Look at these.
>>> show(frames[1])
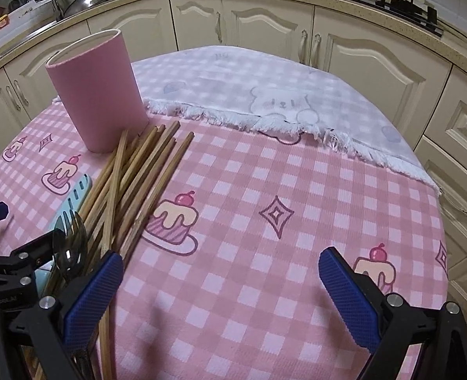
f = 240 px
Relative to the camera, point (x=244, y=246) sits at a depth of 16 centimetres.
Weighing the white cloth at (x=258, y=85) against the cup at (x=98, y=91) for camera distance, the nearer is the cup.
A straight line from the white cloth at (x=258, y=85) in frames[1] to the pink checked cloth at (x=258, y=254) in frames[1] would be 21 centimetres long.
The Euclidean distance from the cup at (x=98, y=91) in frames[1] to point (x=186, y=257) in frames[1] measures 16 centimetres.
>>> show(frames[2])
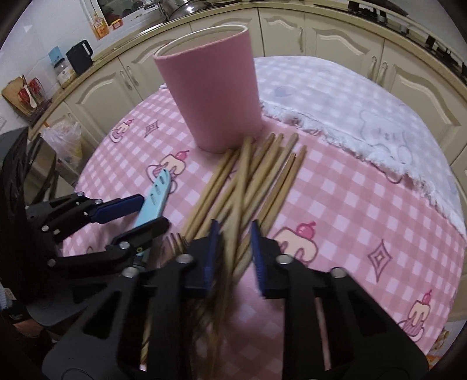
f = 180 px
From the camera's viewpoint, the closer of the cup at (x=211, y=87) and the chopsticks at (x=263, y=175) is the cup.
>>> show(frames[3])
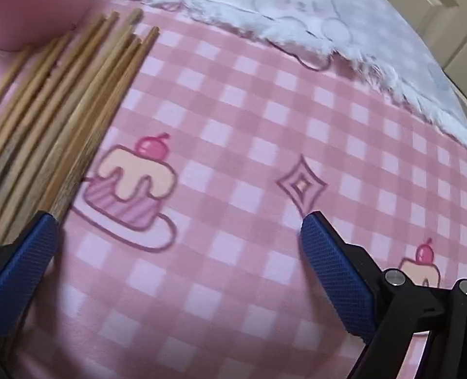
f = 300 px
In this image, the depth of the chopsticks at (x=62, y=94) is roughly 13 centimetres.
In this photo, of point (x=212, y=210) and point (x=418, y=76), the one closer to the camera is point (x=212, y=210).
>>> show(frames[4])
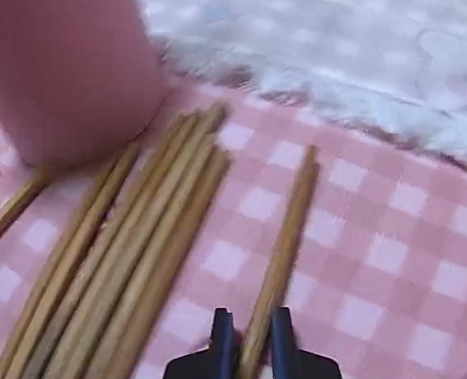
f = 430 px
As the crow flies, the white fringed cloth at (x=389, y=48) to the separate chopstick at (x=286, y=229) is 11 centimetres.
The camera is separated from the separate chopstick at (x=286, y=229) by 14 centimetres.
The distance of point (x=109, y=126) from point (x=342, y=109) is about 10 centimetres.
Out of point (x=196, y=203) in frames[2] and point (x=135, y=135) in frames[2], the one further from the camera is point (x=135, y=135) in frames[2].
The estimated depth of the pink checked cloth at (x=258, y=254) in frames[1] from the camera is 16 centimetres.
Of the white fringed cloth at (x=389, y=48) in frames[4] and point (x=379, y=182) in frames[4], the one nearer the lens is point (x=379, y=182) in frames[4].
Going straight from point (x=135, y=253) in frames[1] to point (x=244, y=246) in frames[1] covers 8 centimetres.
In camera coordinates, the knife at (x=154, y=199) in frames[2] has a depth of 16 centimetres.
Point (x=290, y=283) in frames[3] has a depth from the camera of 12 centimetres.
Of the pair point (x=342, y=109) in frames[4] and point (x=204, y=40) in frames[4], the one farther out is point (x=204, y=40) in frames[4].
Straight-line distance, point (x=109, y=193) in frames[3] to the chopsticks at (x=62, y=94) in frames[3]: 6 centimetres.
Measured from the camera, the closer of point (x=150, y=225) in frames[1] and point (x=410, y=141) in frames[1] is point (x=150, y=225) in frames[1].
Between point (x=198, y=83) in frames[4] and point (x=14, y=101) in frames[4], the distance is 8 centimetres.
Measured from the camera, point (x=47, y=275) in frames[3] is 10 centimetres away.
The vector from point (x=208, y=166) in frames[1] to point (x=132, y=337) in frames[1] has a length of 15 centimetres.
